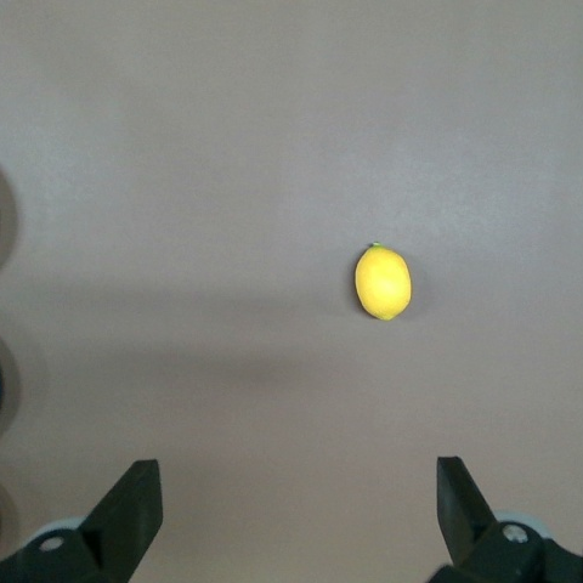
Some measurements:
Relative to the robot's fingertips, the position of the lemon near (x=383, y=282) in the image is higher.
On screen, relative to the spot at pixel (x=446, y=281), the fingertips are lower.
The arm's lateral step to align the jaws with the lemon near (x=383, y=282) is 2.9 in to the right.
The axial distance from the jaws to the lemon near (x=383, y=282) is 14.8 in.
